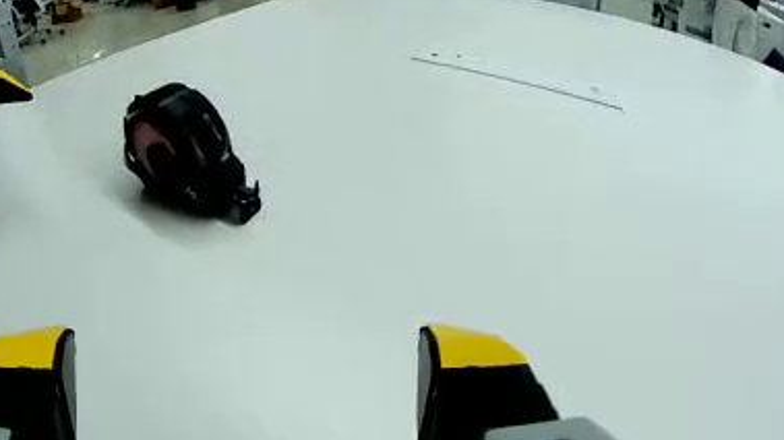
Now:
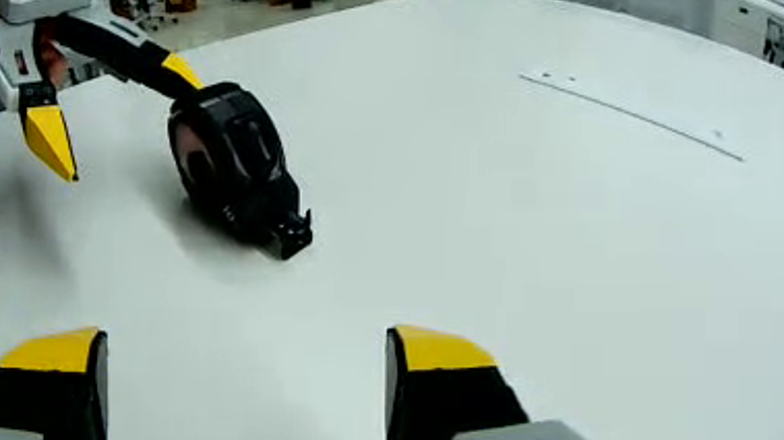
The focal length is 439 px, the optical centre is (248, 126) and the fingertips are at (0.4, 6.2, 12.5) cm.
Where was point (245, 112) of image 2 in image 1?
[196, 106]
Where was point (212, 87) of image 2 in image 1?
[163, 88]
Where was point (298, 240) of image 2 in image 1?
[251, 207]
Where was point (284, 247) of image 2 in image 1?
[240, 215]
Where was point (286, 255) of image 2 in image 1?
[243, 220]
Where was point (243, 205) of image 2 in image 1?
[202, 184]
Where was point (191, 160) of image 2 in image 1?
[150, 152]
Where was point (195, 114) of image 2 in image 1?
[155, 112]
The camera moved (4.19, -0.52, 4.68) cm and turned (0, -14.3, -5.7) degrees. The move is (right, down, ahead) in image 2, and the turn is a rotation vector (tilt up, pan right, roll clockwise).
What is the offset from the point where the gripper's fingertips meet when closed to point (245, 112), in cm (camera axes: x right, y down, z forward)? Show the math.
Match in image 1: (196, 106)
Lens distortion: small
With the camera's turn undone = (196, 106) rotated by (0, 14.3, 5.7) degrees = (308, 106)
Parallax in x = 308 - 245 = 63 px
Pixels from centre = 308 - 248 = 60 px
Depth = (focal length * move right - pixels from centre * move ahead) / parallax = (439 * 4.19 - 60 * 4.68) / 63 = (1839.41 - 280.8) / 63 = 1558.61 / 63 = 24.7 cm
Right of the camera = (x - centre x) * depth / focal length = (245 - 248) * 24.7 / 439 = -0.2 cm
Down from the camera = (y - centre y) * depth / focal length = (112 - 126) * 24.7 / 439 = -0.8 cm
Offset = (right, down, depth) - fingertips = (-0.2, -0.8, 24.7) - (0.4, 6.2, 12.5) = (-0.6, -7.0, 12.2) cm
Would closing now pinch that exact spot? no
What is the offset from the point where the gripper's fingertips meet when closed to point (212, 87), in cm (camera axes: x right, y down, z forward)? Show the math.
Match in image 1: (163, 88)
Lens distortion: small
With the camera's turn undone = (163, 88) rotated by (0, 14.3, 5.7) degrees = (278, 86)
Parallax in x = 278 - 212 = 66 px
Pixels from centre = 278 - 248 = 30 px
Depth = (focal length * move right - pixels from centre * move ahead) / parallax = (439 * 4.19 - 30 * 4.68) / 66 = (1839.41 - 140.4) / 66 = 1699.01 / 66 = 25.7 cm
Right of the camera = (x - centre x) * depth / focal length = (212 - 248) * 25.7 / 439 = -2.1 cm
Down from the camera = (y - centre y) * depth / focal length = (87 - 126) * 25.7 / 439 = -2.3 cm
Offset = (right, down, depth) - fingertips = (-2.1, -2.3, 25.7) - (0.4, 6.2, 12.5) = (-2.5, -8.5, 13.2) cm
Would closing now pinch that exact spot? no
